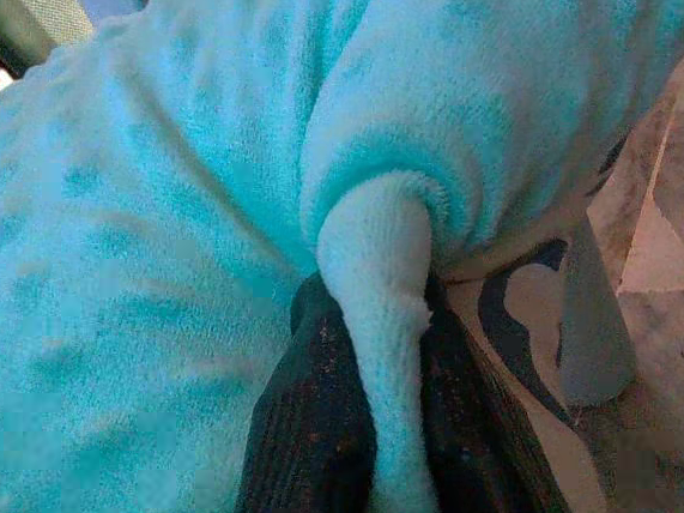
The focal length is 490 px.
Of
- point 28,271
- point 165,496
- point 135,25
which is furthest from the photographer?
point 135,25

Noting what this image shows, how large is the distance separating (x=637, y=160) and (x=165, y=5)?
626 millimetres

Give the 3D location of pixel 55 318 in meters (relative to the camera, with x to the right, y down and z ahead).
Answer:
(-0.056, 0.012, 0.092)

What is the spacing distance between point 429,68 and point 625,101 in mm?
49

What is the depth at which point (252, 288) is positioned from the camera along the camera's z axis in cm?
10.1

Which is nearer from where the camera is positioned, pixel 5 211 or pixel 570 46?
pixel 570 46

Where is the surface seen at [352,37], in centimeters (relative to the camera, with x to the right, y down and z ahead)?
(0.2, -4.3, 9.4)

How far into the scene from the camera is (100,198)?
0.346ft

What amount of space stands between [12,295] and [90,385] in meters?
0.029

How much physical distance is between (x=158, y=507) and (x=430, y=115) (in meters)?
0.076

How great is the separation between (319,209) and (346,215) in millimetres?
13

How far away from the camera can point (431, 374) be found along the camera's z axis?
6.3 centimetres

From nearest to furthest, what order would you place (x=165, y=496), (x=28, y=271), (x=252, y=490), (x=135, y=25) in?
(x=252, y=490)
(x=165, y=496)
(x=28, y=271)
(x=135, y=25)

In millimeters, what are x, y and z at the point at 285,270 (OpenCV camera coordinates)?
(-12, 3, 102)

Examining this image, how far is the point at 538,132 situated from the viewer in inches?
3.33

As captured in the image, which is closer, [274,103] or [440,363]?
[440,363]

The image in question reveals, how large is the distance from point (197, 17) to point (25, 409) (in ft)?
0.333

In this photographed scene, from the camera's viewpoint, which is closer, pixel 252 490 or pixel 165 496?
pixel 252 490

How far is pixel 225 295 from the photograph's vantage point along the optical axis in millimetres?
98

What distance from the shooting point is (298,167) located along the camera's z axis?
9.8 centimetres

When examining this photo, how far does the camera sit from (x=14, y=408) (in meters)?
0.088

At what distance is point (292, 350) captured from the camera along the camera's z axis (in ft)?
0.222

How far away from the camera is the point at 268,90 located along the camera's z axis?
0.104 meters
